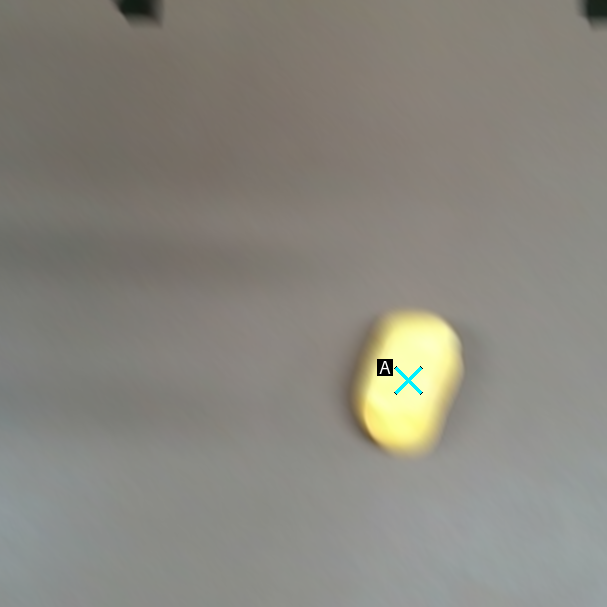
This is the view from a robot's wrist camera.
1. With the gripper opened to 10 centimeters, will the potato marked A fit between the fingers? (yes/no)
yes
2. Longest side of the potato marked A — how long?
9.5 centimeters
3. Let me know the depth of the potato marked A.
45.9 centimeters
